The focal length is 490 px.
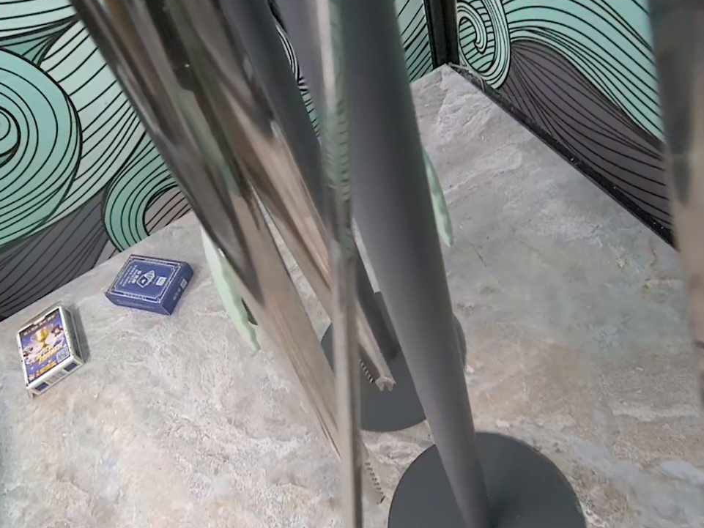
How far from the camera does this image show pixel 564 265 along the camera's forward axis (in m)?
0.476

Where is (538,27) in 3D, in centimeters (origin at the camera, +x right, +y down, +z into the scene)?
(19.6, -22.7, 54.8)

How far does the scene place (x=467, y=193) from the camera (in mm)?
559

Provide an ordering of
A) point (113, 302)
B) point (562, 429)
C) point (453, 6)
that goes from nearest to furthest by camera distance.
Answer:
point (562, 429) → point (113, 302) → point (453, 6)

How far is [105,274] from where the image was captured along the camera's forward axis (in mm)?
631

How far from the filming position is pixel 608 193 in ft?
1.692

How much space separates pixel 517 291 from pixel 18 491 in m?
0.526

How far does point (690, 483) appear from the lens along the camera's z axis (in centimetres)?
34.2

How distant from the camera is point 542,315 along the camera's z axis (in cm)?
45.0

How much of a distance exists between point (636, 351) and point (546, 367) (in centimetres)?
7.3

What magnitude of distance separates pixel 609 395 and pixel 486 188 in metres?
0.246

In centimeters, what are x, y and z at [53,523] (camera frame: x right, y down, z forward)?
(-28.1, 22.9, 43.9)

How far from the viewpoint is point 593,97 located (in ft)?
1.692

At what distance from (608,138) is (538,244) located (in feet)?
0.408

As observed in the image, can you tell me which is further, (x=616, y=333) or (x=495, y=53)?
(x=495, y=53)

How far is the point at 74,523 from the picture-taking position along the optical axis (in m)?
0.435

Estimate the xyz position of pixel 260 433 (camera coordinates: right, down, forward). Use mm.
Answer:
(-84, 149, 444)

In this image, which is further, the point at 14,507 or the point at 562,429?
the point at 14,507

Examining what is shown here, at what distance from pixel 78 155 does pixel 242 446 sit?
405mm

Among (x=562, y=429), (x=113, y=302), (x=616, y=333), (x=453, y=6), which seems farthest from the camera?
(x=453, y=6)

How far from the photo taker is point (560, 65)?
54.4 cm

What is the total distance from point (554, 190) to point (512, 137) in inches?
3.70
